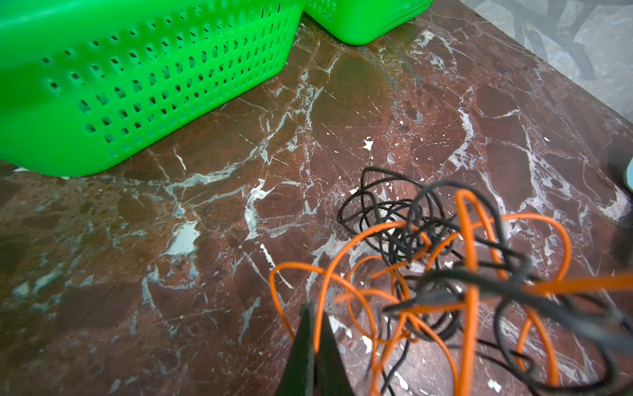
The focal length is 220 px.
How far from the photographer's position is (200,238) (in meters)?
0.134

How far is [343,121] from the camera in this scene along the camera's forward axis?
0.204 meters

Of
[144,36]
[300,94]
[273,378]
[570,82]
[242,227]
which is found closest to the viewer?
[144,36]

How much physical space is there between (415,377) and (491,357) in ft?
0.188

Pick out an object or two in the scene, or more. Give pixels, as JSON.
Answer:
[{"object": "thin black wire", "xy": [362, 202]}]

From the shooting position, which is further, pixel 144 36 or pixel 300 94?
pixel 300 94

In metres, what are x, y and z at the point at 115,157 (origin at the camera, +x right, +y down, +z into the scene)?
(-0.117, -0.022, 0.130)

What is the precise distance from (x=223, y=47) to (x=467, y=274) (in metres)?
0.154

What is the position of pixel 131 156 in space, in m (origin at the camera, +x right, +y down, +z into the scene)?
(-0.122, -0.025, 0.146)

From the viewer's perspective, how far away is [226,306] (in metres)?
0.122

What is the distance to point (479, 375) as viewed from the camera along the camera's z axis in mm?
136

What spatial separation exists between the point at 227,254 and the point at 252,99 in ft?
0.410

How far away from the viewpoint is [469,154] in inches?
8.78

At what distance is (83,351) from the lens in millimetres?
103

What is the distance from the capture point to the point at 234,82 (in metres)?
0.161

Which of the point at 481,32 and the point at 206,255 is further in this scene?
the point at 481,32

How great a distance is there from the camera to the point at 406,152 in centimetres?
20.5

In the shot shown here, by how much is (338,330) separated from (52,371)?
0.134m
